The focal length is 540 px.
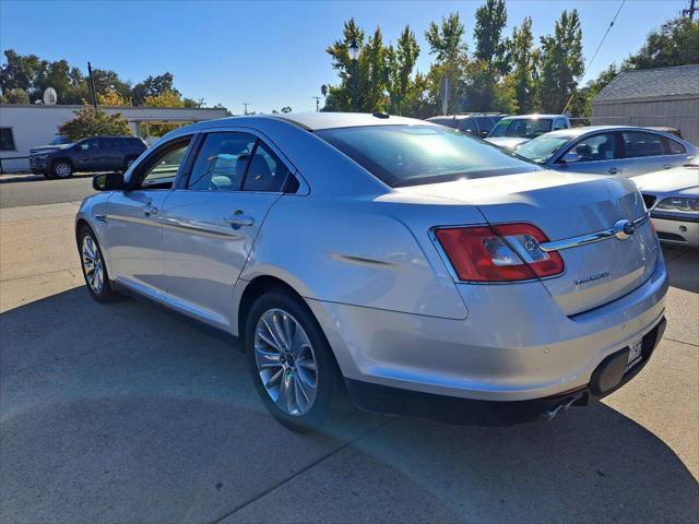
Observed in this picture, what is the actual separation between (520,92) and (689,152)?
2003 inches

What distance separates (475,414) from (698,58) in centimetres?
5607

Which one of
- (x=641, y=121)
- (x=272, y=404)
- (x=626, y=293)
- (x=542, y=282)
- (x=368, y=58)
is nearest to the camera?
(x=542, y=282)

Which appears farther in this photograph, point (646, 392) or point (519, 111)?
point (519, 111)

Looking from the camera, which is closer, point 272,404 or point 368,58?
point 272,404

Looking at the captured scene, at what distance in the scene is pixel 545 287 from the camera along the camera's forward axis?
2049 millimetres

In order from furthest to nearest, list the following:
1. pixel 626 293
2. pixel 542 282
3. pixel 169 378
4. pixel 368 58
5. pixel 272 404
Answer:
pixel 368 58 → pixel 169 378 → pixel 272 404 → pixel 626 293 → pixel 542 282

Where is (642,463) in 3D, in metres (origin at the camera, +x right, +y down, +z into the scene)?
(1.39, 0.95, 2.56)

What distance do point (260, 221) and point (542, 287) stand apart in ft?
4.78

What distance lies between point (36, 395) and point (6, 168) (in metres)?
31.1

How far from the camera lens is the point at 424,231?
2121mm

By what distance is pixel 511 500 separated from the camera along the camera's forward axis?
2.34 meters

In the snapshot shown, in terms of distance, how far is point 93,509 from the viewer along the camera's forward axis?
2377 mm

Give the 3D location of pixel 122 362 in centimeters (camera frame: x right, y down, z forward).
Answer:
(-161, 72, 385)

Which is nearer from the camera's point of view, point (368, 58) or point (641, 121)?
point (641, 121)

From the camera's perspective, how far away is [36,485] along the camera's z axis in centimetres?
256

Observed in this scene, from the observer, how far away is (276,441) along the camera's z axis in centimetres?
285

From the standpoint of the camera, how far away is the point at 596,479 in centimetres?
246

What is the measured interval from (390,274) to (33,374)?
289 centimetres

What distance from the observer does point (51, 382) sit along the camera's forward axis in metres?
3.59

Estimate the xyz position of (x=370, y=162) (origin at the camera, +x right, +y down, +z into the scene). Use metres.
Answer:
(0.11, -0.49, 2.67)

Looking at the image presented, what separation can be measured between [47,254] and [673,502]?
24.8ft

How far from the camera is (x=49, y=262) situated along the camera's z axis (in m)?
6.93
